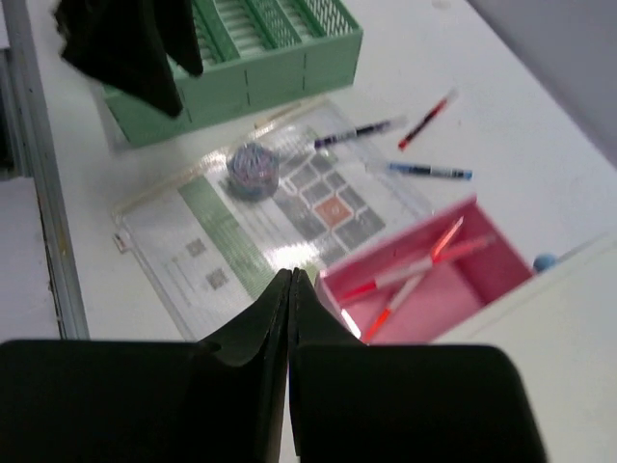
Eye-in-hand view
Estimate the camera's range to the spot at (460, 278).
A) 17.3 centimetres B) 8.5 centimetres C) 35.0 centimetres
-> C)
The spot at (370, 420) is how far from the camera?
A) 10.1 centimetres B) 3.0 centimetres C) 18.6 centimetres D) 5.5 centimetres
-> B)
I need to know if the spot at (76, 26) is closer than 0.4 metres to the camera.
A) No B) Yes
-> B)
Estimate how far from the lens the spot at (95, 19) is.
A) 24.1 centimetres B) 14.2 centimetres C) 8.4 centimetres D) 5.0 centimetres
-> A)
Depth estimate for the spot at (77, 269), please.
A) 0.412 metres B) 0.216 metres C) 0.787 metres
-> A)
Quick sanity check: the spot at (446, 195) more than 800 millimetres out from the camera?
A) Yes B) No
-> B)
